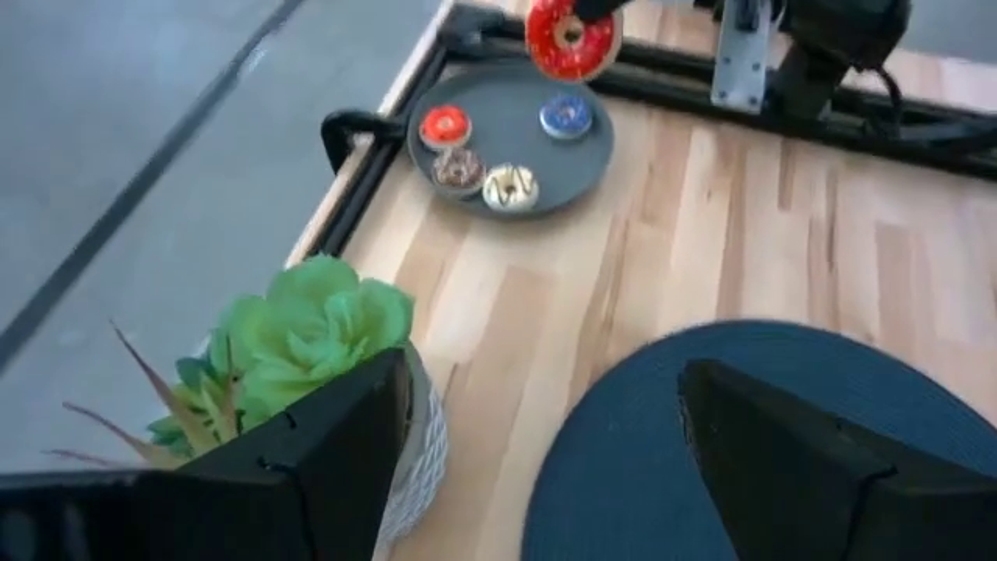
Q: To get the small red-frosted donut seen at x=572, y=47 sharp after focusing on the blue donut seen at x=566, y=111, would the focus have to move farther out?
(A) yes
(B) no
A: B
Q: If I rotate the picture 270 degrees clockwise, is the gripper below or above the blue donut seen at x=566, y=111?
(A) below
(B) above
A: A
